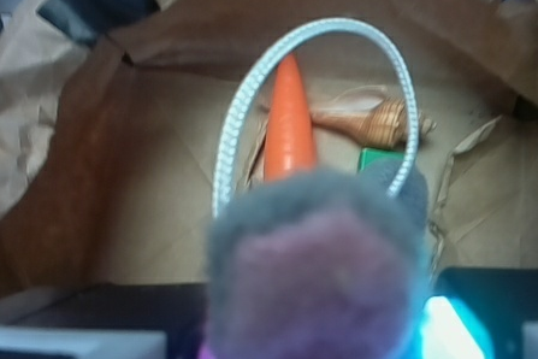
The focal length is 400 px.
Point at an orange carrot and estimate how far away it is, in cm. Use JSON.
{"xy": [290, 148], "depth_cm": 21.2}
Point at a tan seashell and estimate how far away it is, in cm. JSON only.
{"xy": [378, 128], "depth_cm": 21.3}
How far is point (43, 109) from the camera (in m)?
0.144
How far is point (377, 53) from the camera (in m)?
0.238
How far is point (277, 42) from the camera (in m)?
0.231
